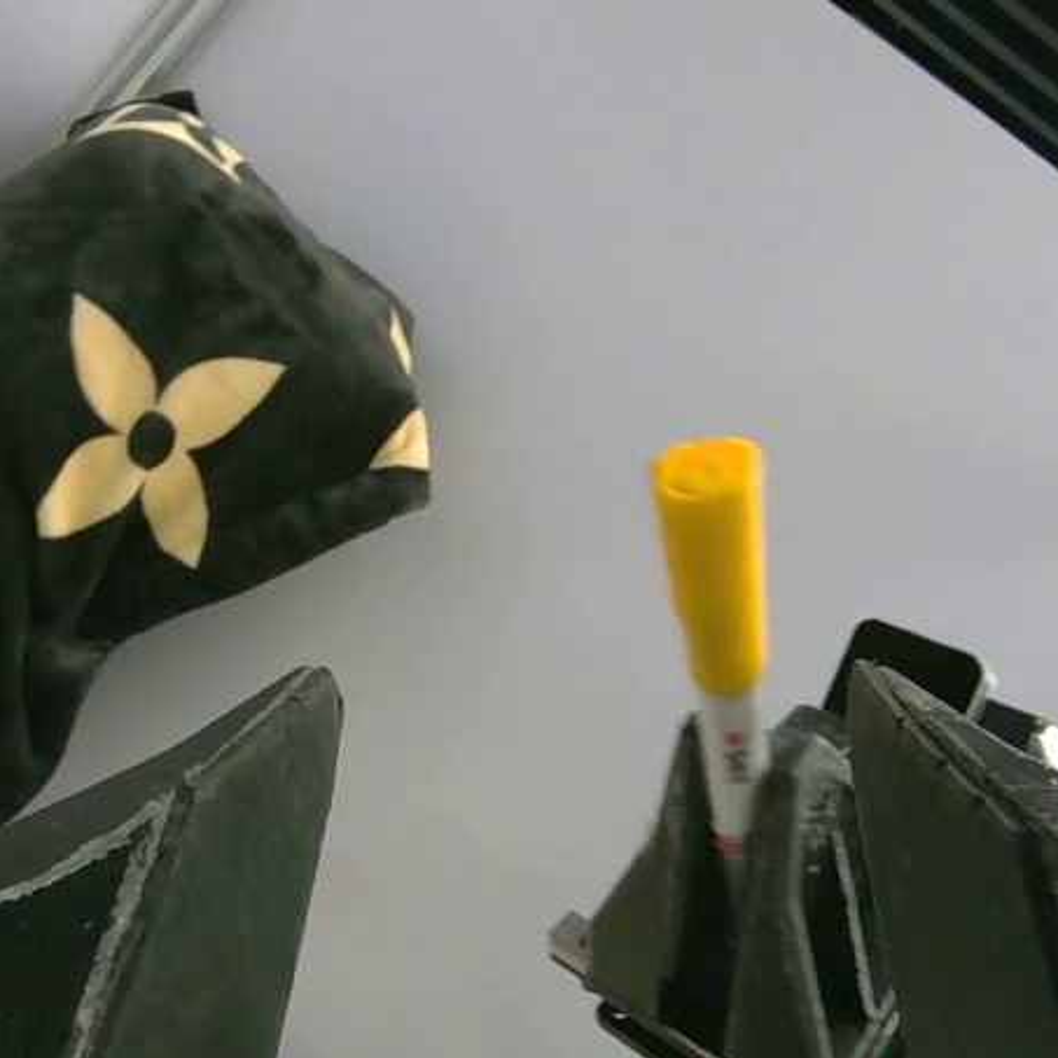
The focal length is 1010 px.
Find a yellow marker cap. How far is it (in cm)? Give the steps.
Position in the image: (708, 477)
Opposite edges: (668, 570), (764, 567)
Apparent size = √((764 - 668)² + (570 - 567)²) = 96 px
Real size ≈ 1.2 cm
Depth = focal length × real size / apparent size = 1010 × 1.2 / 96 = 12.6 cm
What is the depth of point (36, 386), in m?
0.572
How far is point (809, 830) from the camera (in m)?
0.182
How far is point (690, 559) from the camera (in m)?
0.122
